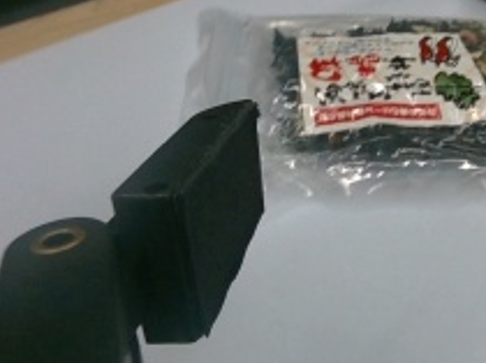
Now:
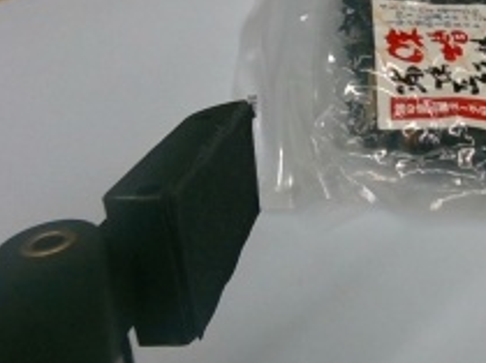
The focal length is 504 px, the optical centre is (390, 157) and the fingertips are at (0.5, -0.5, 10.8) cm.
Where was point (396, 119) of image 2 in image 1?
[320, 125]
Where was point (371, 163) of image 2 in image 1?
[301, 161]
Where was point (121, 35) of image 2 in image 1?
[81, 89]
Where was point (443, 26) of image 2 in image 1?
[358, 52]
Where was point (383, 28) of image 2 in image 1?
[306, 59]
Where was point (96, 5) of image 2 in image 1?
[59, 69]
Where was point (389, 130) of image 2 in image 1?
[315, 134]
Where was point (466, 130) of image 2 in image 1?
[380, 127]
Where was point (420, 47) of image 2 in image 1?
[338, 69]
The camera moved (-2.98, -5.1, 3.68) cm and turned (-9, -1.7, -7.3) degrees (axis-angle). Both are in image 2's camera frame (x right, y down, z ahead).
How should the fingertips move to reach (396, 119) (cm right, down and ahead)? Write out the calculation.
Match in image 1: (320, 125)
Lens distortion: small
Without the rotation = (320, 125) rotated by (9, 1.7, 7.3) degrees = (344, 37)
Shift in y = 37 - 119 = -82 px
Pixels from centre = 37 - 157 = -120 px
Depth = (focal length · move down - pixels from centre · move ahead) / shift = (504 · (-5.1) - (-120) · 3.68) / (-82) = (-2570.4 - (-441.6)) / (-82) = -2128.8 / (-82) = 26.0 cm
Right of the camera = (x - centre x) · depth / focal length = (396 - 390) · 26.0 / 504 = 0.3 cm
Down from the camera = (y - centre y) · depth / focal length = (119 - 157) · 26.0 / 504 = -2.0 cm
Offset = (right, down, depth) - fingertips = (0.3, -2.0, 26.0) - (0.5, -0.5, 10.8) = (-0.2, -1.5, 15.2) cm
Would closing now pinch that exact spot? no
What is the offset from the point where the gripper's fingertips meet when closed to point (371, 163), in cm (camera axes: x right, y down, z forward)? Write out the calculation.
Match in image 1: (301, 161)
Lens distortion: small
Without the rotation = (301, 161) rotated by (9, 1.7, 7.3) degrees = (321, 71)
Shift in y = 71 - 163 = -92 px
Pixels from centre = 71 - 157 = -86 px
Depth = (focal length · move down - pixels from centre · move ahead) / shift = (504 · (-5.1) - (-86) · 3.68) / (-92) = (-2570.4 - (-316.48)) / (-92) = -2253.92 / (-92) = 24.5 cm
Right of the camera = (x - centre x) · depth / focal length = (371 - 390) · 24.5 / 504 = -0.9 cm
Down from the camera = (y - centre y) · depth / focal length = (163 - 157) · 24.5 / 504 = 0.3 cm
Offset = (right, down, depth) - fingertips = (-0.9, 0.3, 24.5) - (0.5, -0.5, 10.8) = (-1.4, 0.8, 13.7) cm
Would closing now pinch that exact spot? no
